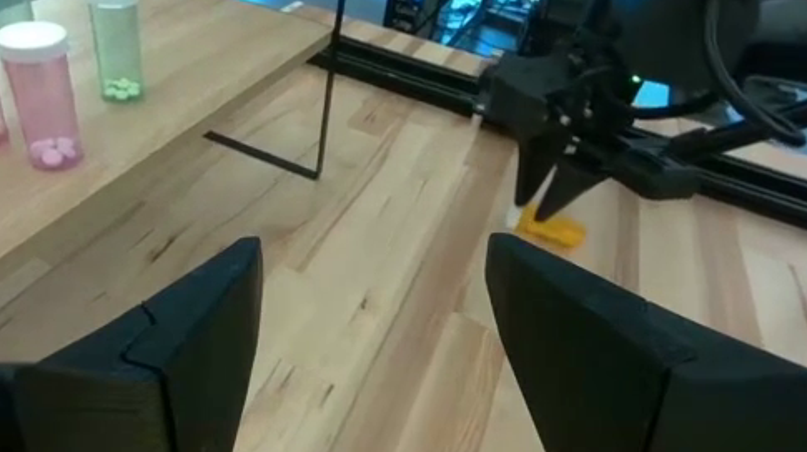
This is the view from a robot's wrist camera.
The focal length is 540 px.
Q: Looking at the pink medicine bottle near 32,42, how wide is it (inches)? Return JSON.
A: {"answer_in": 0.9}
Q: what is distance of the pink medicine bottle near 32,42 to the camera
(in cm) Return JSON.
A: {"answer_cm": 21.2}
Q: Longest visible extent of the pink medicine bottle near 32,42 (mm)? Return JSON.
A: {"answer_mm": 66}
